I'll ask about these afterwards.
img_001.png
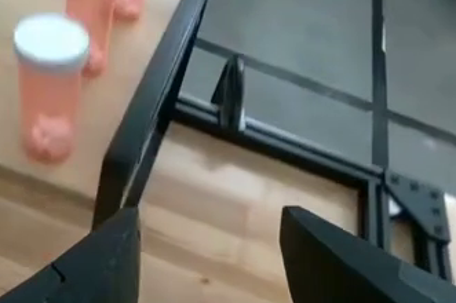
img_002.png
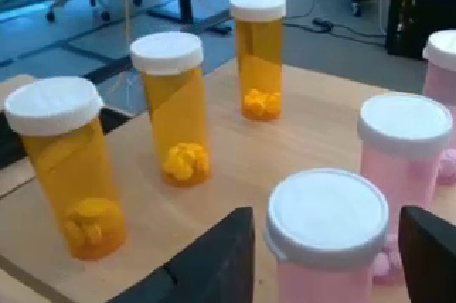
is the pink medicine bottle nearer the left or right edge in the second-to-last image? Left
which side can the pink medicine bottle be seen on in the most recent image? Right
